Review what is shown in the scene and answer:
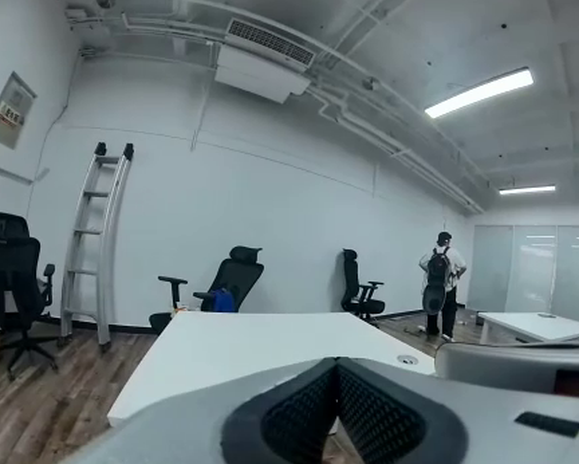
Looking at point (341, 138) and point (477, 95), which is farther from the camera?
point (341, 138)

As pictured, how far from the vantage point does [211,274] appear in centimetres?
225.0

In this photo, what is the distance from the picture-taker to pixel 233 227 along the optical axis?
2.375 m

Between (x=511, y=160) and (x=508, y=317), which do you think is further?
(x=511, y=160)

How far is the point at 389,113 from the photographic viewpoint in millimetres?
2589

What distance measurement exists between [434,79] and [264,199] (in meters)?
2.877

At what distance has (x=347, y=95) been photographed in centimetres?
227.2

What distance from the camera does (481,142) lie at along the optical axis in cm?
287.8

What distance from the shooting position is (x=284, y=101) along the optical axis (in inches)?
94.31

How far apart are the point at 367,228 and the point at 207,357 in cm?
302.8

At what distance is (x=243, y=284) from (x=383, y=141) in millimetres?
2698

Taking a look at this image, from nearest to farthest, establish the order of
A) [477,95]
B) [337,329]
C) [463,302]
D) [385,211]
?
[337,329] → [477,95] → [385,211] → [463,302]

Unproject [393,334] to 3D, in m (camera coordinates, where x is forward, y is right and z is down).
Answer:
(2.440, 1.465, 1.489)

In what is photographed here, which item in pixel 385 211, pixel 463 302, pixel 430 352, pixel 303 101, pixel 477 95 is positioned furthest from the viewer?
pixel 463 302

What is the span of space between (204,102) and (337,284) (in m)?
2.941

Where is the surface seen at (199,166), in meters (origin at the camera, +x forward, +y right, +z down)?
(2.257, -1.021, -0.731)

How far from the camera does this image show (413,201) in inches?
139.58

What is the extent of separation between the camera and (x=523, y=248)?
288.6 cm

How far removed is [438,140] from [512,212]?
3050mm

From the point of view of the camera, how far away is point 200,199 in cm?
225.6

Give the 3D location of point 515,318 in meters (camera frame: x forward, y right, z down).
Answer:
(0.797, 1.568, 0.581)

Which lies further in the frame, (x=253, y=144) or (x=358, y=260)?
(x=358, y=260)

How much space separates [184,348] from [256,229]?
1.995m
